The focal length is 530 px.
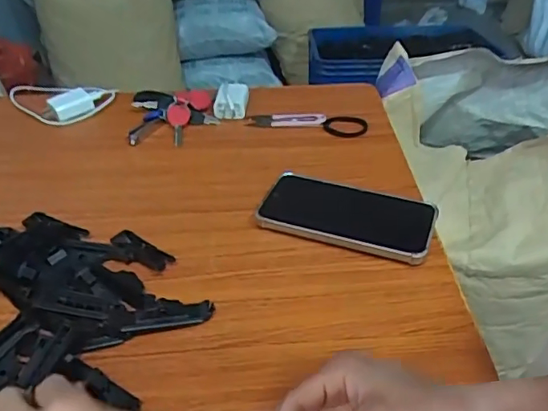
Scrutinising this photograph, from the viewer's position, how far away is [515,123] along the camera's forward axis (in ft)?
2.731

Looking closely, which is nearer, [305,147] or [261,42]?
[305,147]

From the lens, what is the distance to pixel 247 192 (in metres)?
0.567

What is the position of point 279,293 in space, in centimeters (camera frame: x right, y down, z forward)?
(0.5, 7.5, 45.2)

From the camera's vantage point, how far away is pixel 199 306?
0.432 metres

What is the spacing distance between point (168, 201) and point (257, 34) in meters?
1.529

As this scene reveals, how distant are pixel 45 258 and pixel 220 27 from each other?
166.9cm

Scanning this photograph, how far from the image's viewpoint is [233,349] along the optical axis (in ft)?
1.352

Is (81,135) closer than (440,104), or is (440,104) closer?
(81,135)

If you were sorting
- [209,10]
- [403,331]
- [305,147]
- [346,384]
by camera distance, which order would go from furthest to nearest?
1. [209,10]
2. [305,147]
3. [403,331]
4. [346,384]

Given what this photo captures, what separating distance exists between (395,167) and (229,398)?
0.318 metres

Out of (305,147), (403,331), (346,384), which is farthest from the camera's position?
(305,147)

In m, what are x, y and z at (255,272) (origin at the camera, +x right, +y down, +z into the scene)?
(-0.016, 0.060, 0.473)

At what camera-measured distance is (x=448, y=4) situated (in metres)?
2.653

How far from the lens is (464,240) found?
716 millimetres

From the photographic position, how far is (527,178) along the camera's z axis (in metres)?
0.756

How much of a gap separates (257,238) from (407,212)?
15.0cm

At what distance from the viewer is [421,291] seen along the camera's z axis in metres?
0.447

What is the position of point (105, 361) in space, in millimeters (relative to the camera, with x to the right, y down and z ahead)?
(-126, 117, 406)

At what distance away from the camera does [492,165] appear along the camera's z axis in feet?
2.649

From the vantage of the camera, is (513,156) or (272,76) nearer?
(513,156)

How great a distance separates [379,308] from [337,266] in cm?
6.0

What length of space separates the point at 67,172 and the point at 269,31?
149.2 cm
